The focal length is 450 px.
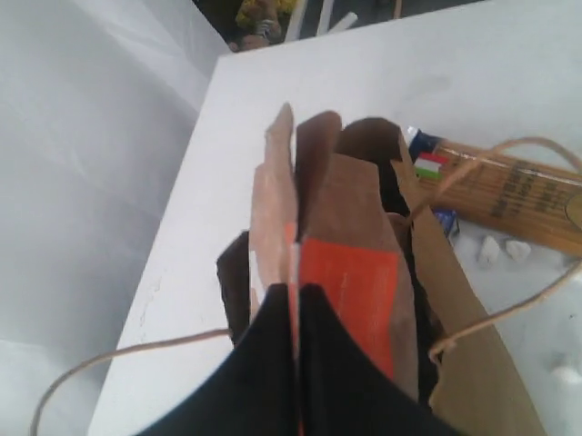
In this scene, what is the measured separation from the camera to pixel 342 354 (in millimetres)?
82

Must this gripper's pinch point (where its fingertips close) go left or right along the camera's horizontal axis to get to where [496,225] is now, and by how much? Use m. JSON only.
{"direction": "right", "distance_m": 0.212}

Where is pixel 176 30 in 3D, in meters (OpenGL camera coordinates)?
(-0.200, 0.295, -0.796)

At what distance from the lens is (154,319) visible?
0.63 metres

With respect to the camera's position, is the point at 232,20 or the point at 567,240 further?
the point at 232,20

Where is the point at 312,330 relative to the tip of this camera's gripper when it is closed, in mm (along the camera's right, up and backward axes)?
(3, 5, 29)

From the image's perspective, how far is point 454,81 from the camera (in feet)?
1.97

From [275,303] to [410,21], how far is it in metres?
0.69

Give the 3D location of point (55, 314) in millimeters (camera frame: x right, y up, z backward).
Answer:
(-311, -155, -599)

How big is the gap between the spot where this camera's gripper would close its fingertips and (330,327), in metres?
0.03

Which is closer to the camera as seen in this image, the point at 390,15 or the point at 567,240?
the point at 567,240

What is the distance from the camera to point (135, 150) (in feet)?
2.35

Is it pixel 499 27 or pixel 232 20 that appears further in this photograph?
pixel 232 20

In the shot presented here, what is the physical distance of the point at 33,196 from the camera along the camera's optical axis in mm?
571

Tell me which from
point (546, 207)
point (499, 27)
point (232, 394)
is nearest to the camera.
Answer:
point (232, 394)

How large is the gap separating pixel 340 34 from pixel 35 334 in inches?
24.80

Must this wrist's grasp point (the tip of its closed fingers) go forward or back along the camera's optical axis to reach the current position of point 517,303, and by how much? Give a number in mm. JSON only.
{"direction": "forward", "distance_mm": 317}

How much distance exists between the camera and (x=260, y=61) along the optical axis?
0.82 meters

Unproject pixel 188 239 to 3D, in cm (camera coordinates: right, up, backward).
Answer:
(-15.4, -6.4, -68.2)

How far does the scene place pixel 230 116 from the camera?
0.78 meters

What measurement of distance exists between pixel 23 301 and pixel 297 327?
583mm

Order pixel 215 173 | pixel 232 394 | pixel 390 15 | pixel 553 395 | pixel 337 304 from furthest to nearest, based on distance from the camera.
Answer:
pixel 390 15
pixel 215 173
pixel 553 395
pixel 337 304
pixel 232 394

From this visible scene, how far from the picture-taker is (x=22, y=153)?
0.56 meters

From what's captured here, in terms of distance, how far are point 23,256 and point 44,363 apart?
14.8cm

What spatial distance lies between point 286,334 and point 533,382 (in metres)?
0.41

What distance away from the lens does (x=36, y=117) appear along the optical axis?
576 millimetres
